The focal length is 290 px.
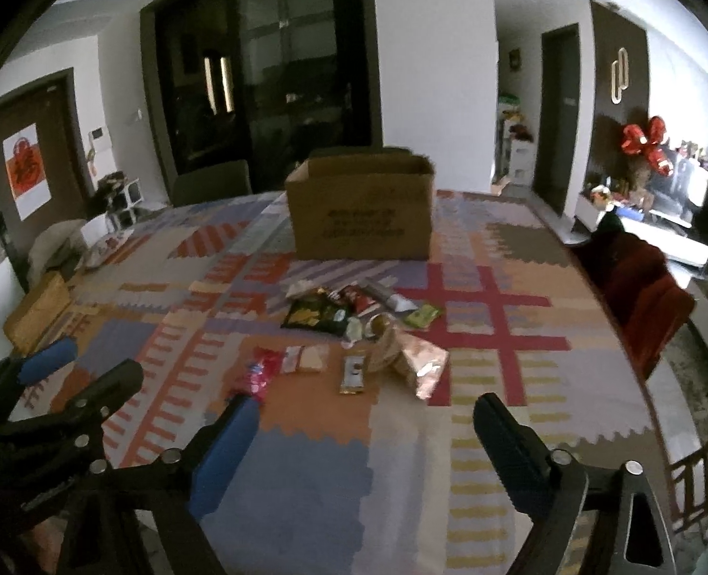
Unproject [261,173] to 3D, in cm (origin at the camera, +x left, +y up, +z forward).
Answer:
(60.9, 75.0, 176.1)

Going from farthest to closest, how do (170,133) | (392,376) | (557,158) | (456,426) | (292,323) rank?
1. (557,158)
2. (170,133)
3. (292,323)
4. (392,376)
5. (456,426)

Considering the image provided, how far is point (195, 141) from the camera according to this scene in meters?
1.729

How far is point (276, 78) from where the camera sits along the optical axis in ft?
4.488

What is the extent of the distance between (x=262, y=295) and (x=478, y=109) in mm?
1453

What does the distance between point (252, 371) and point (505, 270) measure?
16.43 inches

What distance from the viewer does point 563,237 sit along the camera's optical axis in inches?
81.30

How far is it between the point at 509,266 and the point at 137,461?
62.4 cm

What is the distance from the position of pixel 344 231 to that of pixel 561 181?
10.226ft

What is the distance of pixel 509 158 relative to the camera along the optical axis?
304.9 cm

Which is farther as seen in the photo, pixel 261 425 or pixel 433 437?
pixel 261 425

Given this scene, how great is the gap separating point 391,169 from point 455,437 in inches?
18.66

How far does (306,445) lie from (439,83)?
1.590m

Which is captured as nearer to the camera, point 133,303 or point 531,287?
point 531,287

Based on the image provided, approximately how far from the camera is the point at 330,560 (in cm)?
15.9

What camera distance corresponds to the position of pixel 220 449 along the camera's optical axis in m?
0.077

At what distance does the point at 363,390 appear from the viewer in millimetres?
298

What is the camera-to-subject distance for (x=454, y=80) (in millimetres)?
1160

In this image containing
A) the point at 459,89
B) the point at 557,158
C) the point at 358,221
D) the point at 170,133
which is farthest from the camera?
the point at 557,158

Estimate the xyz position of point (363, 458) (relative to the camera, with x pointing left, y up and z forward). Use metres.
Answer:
(-0.008, -0.156, 0.237)

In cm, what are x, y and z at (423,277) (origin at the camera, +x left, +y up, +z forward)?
(-10.9, 1.7, 45.4)

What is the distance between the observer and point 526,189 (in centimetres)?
308.7

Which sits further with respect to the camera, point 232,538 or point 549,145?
point 549,145
